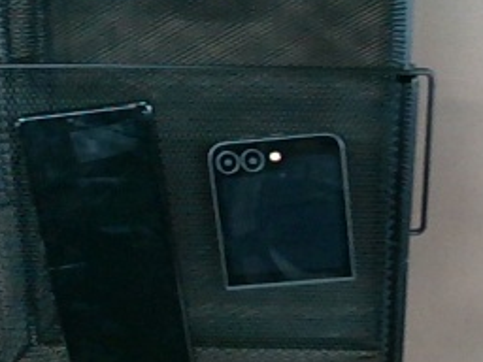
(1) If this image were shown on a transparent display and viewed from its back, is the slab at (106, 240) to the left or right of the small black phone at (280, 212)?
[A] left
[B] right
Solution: [B]
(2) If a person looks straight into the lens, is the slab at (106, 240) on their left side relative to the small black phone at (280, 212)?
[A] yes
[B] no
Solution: [B]
